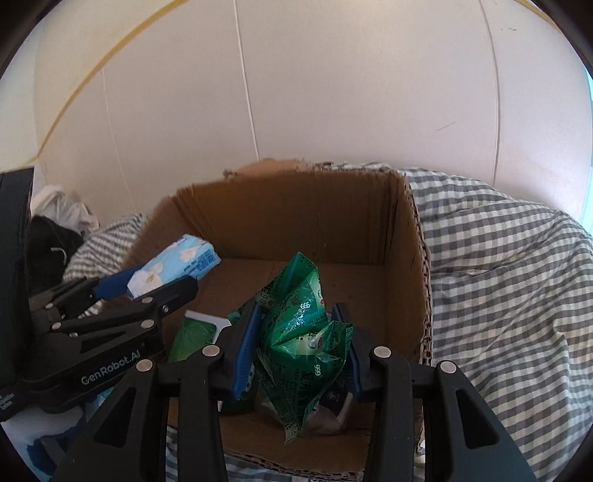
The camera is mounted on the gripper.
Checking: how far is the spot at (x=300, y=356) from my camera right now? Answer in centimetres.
About 8.2 cm
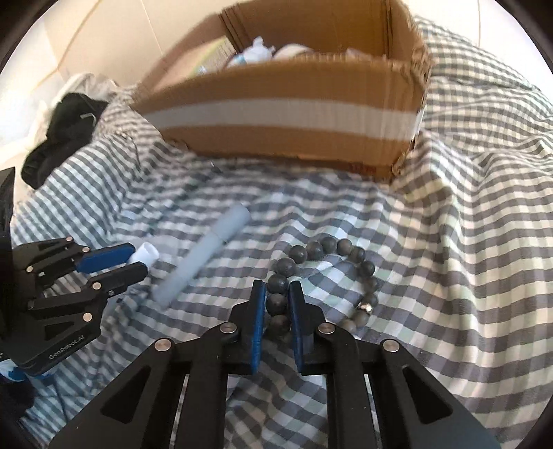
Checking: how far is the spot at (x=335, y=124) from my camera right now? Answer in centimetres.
About 13.6 cm
